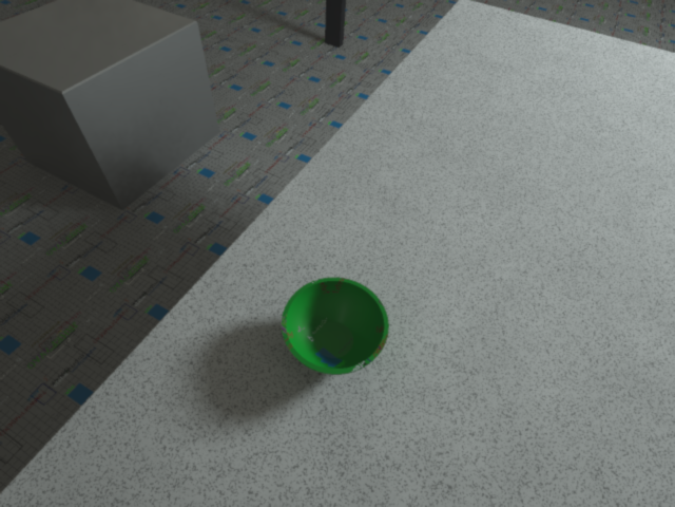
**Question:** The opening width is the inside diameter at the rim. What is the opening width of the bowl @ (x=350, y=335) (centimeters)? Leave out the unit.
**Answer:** 9.1

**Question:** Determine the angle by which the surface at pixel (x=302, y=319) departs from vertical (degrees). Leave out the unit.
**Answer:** 39

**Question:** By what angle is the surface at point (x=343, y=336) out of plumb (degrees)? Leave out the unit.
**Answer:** 90

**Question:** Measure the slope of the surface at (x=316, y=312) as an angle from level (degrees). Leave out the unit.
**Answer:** 47

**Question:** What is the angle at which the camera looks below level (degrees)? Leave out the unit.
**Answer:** 52

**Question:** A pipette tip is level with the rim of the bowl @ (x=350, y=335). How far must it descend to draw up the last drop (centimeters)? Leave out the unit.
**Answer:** 3.7

